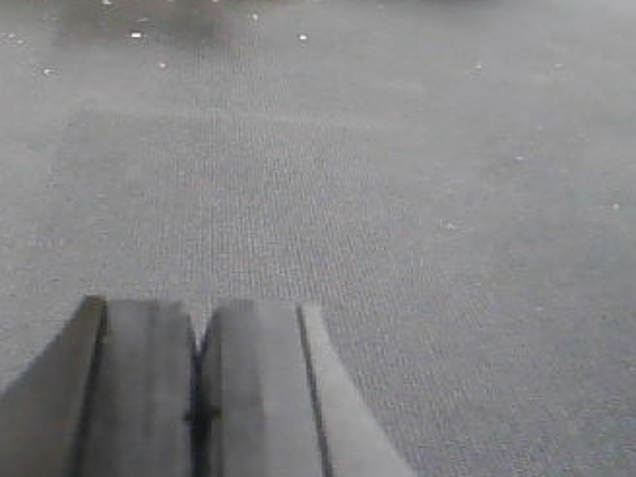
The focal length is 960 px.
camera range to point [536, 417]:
14.5 in
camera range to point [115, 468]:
3.3 in
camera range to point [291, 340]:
4.2 in
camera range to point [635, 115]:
28.0 in
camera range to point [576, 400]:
15.0 in
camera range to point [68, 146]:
20.9 in
